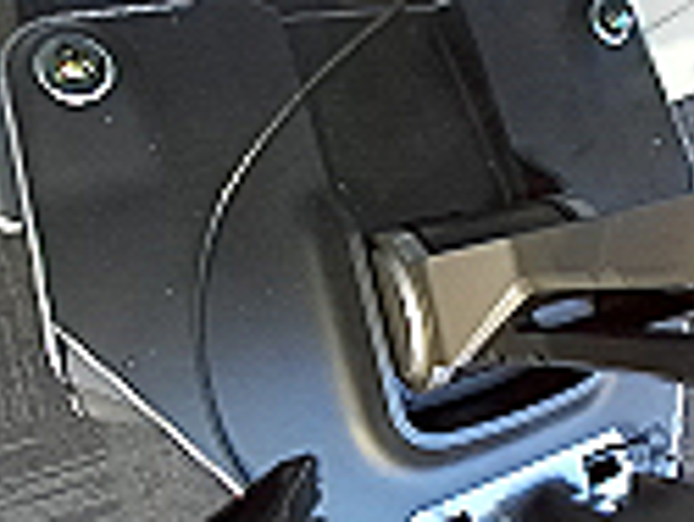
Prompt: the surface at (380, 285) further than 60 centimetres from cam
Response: no

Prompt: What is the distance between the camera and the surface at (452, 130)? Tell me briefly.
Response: 51.7 centimetres.

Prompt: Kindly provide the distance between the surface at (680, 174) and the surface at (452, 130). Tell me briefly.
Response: Just about 27.1 centimetres.

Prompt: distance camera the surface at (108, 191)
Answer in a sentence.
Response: It's about 39.2 centimetres away.

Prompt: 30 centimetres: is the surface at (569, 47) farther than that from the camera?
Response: yes

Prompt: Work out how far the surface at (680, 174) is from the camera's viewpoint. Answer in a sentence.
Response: I'd say 54.3 centimetres.

